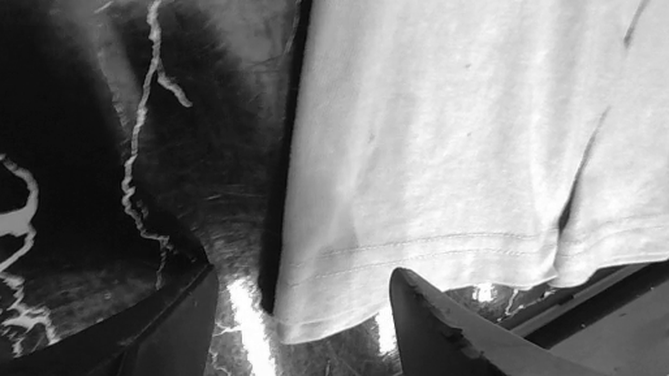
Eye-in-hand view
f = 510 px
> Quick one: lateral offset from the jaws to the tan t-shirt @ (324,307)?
right: 8 mm
